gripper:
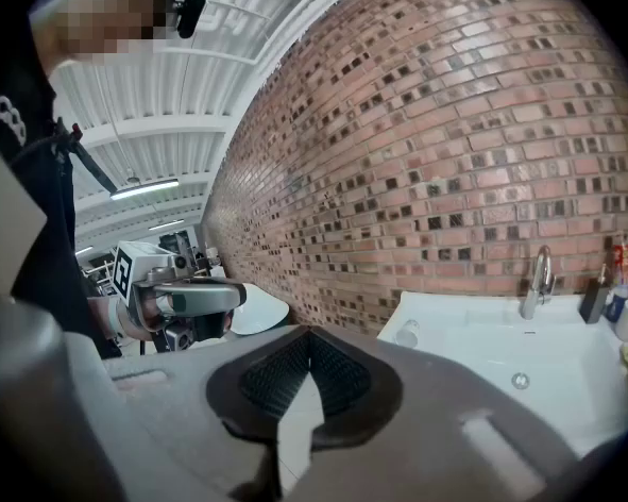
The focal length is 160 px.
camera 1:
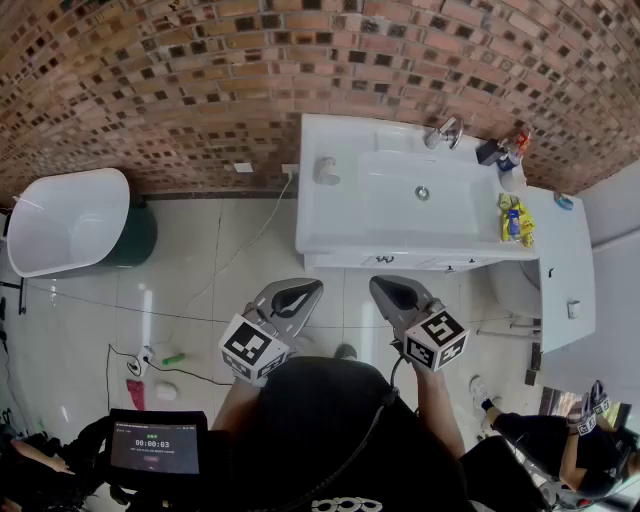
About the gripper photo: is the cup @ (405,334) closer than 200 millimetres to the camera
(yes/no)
no
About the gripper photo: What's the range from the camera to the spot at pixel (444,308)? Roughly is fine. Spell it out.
five hundred four millimetres
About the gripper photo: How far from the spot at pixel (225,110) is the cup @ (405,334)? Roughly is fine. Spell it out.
two thousand six hundred twenty-seven millimetres
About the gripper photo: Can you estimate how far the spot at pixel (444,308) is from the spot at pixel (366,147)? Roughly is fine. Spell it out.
seven hundred thirty-three millimetres
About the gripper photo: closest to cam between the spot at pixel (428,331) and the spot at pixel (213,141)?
the spot at pixel (428,331)
